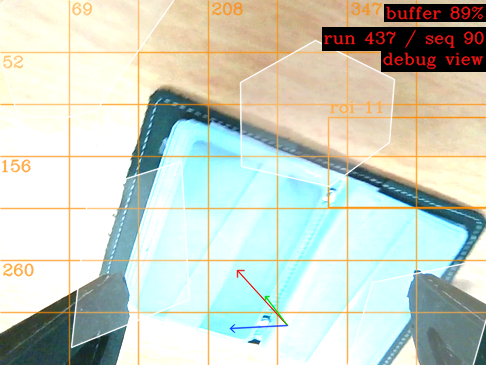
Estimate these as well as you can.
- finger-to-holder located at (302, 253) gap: 6 cm.
